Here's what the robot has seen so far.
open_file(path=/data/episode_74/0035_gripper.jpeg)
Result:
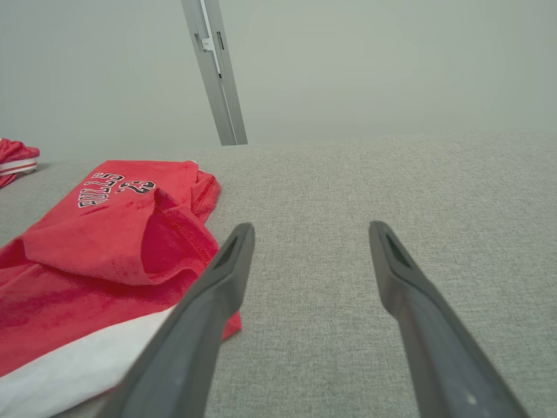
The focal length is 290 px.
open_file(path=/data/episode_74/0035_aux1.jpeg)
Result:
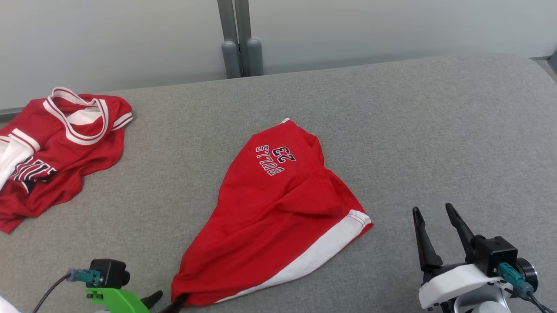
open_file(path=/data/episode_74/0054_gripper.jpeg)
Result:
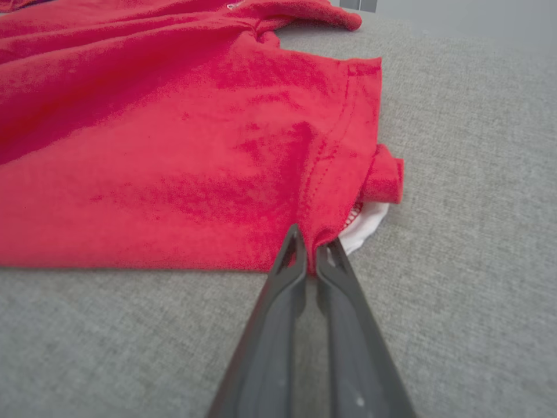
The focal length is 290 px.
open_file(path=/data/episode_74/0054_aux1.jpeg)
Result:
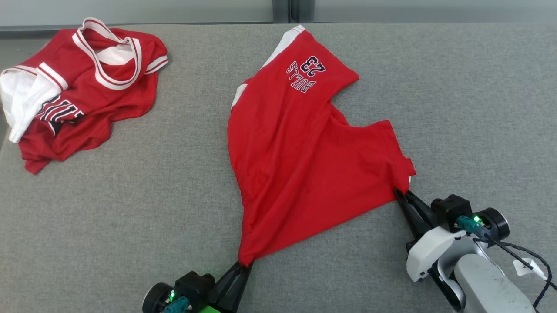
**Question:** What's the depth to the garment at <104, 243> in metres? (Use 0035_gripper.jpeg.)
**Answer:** 0.194

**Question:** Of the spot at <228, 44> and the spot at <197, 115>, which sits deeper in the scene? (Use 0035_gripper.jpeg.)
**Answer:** spot at <197, 115>

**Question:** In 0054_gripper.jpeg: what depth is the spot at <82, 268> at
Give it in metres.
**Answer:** 0.109

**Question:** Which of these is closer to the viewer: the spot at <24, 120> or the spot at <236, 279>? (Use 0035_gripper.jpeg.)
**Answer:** spot at <236, 279>

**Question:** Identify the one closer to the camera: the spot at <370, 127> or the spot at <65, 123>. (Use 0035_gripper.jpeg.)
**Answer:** spot at <370, 127>

